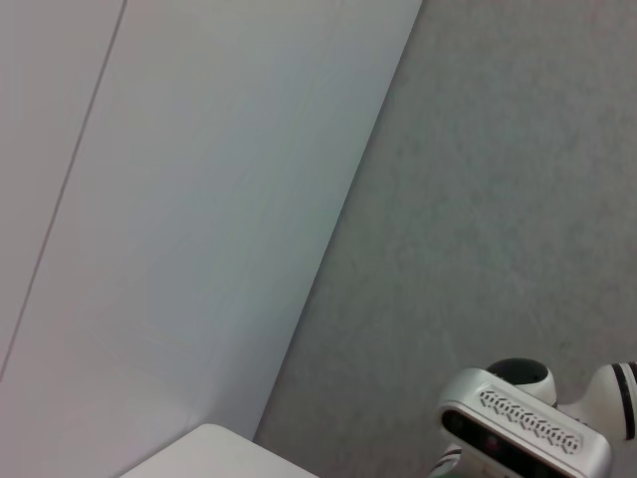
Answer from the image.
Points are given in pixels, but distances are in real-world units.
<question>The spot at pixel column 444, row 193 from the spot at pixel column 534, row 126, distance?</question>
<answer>18.5 centimetres</answer>
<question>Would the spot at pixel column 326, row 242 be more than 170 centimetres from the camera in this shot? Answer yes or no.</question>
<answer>no</answer>
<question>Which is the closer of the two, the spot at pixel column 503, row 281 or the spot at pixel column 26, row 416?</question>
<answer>the spot at pixel column 26, row 416</answer>
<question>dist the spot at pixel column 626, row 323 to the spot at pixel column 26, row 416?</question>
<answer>92.4 centimetres</answer>
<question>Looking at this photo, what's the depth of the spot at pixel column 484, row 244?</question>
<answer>107.4 centimetres</answer>
